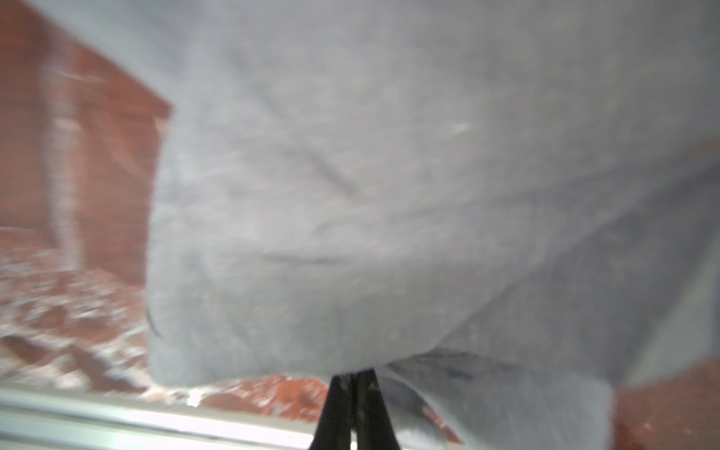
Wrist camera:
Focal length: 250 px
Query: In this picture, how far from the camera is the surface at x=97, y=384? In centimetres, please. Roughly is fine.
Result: About 13 centimetres from the camera.
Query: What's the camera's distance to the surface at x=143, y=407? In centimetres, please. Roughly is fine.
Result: Roughly 13 centimetres.
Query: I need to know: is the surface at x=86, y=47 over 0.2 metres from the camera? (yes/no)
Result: No.
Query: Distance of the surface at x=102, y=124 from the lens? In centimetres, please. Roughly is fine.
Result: Maybe 8 centimetres.
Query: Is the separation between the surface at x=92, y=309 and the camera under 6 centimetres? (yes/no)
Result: No.
